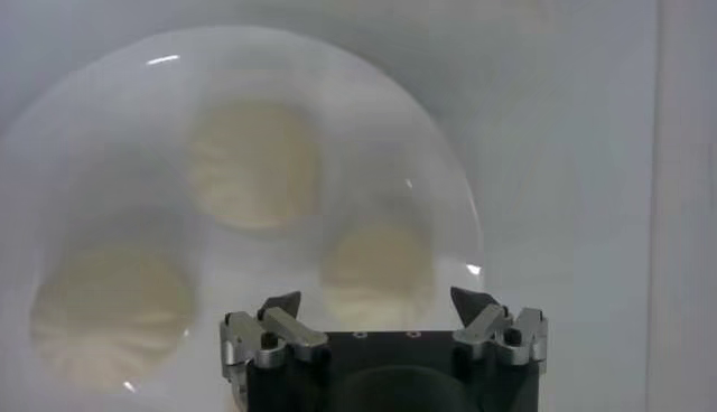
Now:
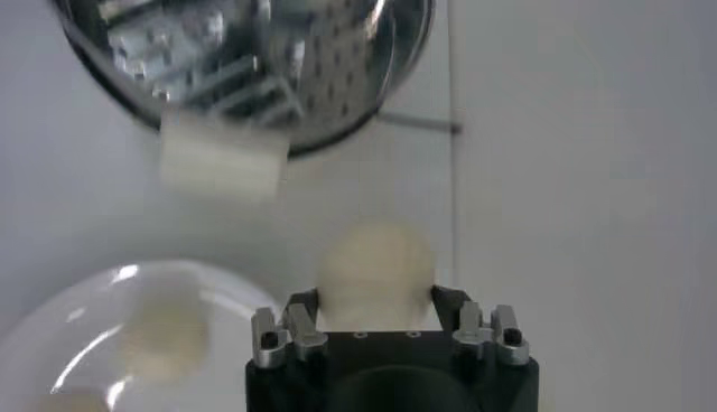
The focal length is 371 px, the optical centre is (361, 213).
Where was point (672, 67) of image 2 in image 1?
out of view
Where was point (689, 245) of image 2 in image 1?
out of view
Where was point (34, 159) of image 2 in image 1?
out of view
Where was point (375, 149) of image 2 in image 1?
out of view
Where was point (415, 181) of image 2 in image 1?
out of view
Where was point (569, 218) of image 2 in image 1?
out of view
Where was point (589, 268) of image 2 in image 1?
out of view
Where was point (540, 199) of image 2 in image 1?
out of view
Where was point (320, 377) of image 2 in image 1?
on the gripper
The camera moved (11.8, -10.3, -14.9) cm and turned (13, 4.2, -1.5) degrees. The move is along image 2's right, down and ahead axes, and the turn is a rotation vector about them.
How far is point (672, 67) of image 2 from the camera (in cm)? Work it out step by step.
Same point in image 1: out of view, so can't triangulate
Depth ≈ 75.3 cm
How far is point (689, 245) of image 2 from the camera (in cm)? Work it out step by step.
Same point in image 1: out of view, so can't triangulate
Depth ≈ 67.4 cm
